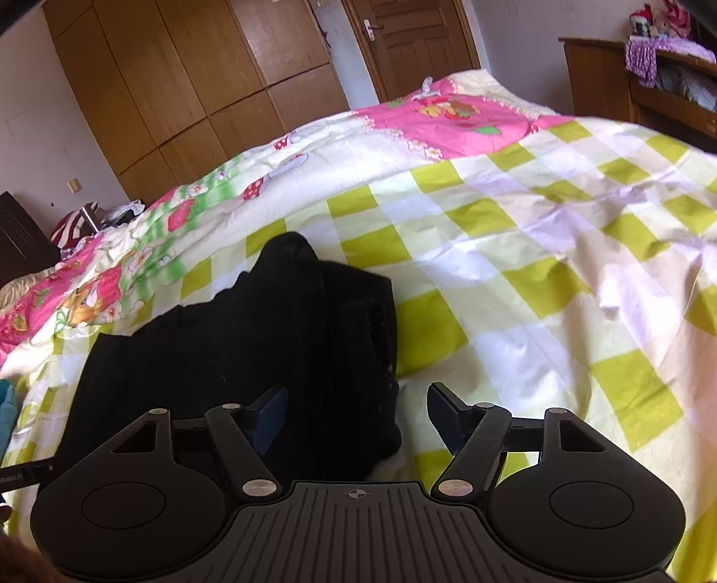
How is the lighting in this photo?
Fairly bright, with uneven light and some shadows
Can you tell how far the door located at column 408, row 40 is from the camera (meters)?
1.910 m.
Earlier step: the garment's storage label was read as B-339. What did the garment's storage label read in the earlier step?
The storage label read B-339.
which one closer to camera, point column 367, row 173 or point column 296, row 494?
Point column 296, row 494.
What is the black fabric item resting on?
It is resting on the yellow-and-white checked sheet on the bed.
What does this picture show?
A black gripper is held over a bed with a checked sheet, a dark piece of fabric and a colourful patterned blanket, in a room with wooden panels and a door behind.
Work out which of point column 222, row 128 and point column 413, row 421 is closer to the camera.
Point column 413, row 421.
